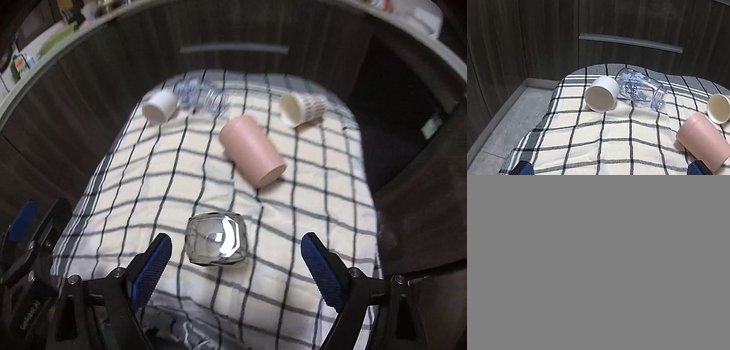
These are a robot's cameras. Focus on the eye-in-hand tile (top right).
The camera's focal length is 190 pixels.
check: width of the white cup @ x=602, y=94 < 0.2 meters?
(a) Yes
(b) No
(a)

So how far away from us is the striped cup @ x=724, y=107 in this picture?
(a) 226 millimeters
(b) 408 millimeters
(b)

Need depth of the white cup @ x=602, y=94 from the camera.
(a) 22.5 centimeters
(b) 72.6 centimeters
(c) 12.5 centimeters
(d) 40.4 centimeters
(d)

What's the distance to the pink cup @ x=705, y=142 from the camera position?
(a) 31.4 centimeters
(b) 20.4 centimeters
(a)

